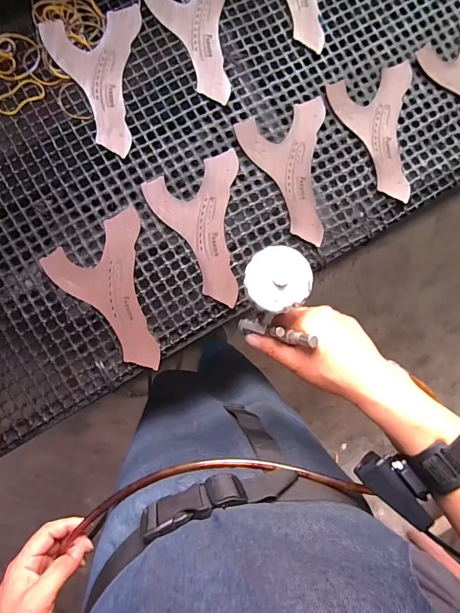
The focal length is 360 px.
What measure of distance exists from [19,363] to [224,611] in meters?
0.421

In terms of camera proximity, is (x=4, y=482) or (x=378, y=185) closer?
(x=378, y=185)

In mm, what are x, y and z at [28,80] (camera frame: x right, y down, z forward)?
(-295, -331, 521)

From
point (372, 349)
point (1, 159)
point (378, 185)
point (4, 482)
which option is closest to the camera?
point (372, 349)

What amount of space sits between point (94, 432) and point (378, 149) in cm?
108.9

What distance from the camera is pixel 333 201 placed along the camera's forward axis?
569 millimetres

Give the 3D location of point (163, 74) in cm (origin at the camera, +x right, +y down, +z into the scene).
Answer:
(-10.1, -35.2, 54.6)

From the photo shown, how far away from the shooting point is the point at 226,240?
0.539 meters

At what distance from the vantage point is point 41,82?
522 mm

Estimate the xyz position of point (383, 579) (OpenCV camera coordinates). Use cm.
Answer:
(9.4, 16.8, 23.0)

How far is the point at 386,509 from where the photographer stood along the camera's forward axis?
1.093 metres

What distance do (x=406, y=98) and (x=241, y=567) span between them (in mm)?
671

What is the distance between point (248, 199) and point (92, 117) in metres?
0.259

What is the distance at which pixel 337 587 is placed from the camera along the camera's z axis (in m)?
0.206

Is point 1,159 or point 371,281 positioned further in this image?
point 371,281

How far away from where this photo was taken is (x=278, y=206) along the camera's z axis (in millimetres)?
556

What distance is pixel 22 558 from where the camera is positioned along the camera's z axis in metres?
0.378

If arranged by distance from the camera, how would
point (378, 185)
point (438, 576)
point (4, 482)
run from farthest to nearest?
1. point (4, 482)
2. point (378, 185)
3. point (438, 576)

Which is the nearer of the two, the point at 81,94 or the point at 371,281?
the point at 81,94

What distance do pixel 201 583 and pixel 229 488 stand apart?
8.8 centimetres

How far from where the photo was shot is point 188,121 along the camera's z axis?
54.6cm

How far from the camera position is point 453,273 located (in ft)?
4.455

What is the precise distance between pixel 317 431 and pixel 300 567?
1178mm
